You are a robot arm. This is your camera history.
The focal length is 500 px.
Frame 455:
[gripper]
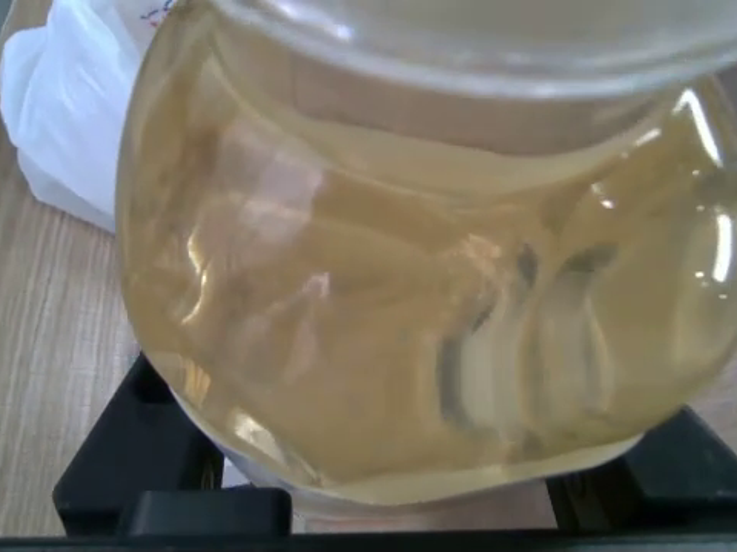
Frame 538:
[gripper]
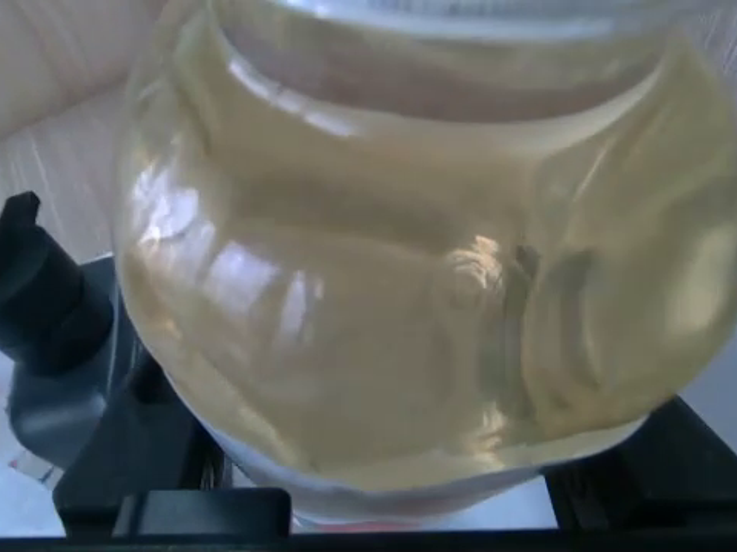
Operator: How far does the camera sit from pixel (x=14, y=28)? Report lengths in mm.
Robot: 417 millimeters
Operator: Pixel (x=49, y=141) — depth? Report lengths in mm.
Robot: 426 millimeters
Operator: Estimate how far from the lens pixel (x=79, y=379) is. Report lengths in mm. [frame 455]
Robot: 226 millimeters
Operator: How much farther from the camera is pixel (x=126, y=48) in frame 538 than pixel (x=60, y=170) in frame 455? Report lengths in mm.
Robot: 224 millimeters
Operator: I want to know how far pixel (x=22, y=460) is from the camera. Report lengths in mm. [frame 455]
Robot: 196 millimeters
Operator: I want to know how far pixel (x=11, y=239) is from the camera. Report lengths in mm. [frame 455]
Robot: 244 millimeters
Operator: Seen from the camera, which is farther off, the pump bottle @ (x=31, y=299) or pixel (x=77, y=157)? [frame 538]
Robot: Pixel (x=77, y=157)
